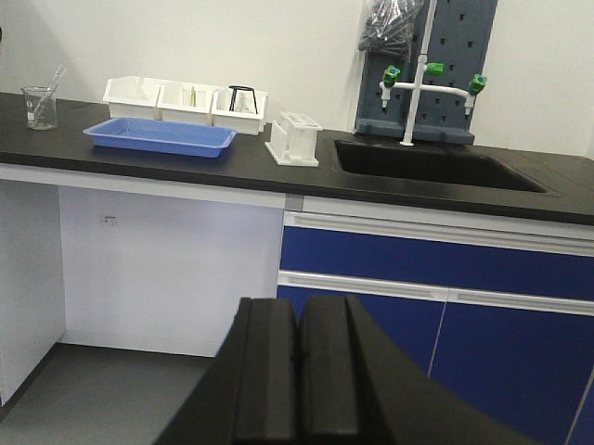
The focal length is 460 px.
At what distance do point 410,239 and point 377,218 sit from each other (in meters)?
0.09

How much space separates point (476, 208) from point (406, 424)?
0.97 m

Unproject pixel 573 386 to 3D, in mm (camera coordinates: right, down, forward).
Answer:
(668, 425, 1133)

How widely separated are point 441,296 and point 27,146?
3.196ft

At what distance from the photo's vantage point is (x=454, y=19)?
4.936 feet

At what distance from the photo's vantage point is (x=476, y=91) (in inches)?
50.34

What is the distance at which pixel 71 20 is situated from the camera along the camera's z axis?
1565mm

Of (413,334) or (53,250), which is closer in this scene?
(413,334)

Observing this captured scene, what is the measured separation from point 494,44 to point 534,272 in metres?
0.88

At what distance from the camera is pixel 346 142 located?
57.63 inches

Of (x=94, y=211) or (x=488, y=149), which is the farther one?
(x=488, y=149)

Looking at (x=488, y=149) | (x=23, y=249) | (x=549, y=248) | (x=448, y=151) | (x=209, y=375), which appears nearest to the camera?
(x=209, y=375)

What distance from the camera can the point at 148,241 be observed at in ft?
4.67

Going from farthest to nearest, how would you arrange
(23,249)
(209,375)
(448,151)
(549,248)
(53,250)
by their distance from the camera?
(448,151) → (53,250) → (23,249) → (549,248) → (209,375)

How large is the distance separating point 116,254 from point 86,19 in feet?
2.65

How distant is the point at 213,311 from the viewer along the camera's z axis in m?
1.50

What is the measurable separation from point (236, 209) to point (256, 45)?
0.59m

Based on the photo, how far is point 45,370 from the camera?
1.45 m

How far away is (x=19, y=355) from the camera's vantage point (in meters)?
1.27

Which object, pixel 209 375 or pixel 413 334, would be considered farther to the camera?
pixel 413 334

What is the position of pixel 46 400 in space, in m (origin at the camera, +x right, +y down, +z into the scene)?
(-0.719, 0.541, 1.335)

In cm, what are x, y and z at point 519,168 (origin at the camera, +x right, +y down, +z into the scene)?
(64.1, -12.5, 134.7)

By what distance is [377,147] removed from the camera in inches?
57.50
